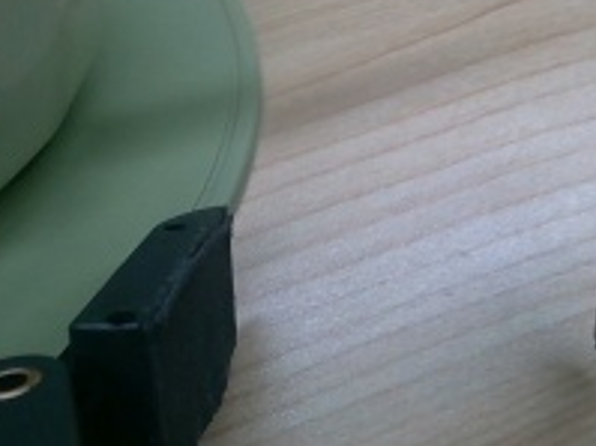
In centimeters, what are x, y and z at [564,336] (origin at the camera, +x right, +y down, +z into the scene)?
(4.6, 2.0, 10.8)

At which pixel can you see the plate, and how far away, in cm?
(154,115), 13.3 cm

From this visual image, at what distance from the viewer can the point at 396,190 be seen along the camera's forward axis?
0.412 ft

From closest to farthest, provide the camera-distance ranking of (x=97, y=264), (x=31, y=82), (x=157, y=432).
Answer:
(x=157, y=432)
(x=31, y=82)
(x=97, y=264)

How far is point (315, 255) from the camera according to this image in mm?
119

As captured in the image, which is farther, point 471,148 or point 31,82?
point 471,148

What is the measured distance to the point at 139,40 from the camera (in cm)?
14.3

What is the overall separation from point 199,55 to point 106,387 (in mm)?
88

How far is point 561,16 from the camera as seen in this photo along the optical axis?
149 millimetres

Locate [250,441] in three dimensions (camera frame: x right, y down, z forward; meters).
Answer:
(-0.007, 0.034, 0.103)

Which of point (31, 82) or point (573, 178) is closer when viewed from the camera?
point (31, 82)

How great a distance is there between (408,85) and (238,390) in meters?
0.07

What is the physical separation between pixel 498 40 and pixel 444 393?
0.08m

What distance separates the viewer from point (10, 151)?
0.10 meters

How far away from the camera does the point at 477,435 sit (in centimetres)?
10.1

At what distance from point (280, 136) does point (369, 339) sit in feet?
0.15

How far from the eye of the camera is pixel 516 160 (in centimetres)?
12.8

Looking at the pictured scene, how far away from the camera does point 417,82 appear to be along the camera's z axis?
14.0 centimetres
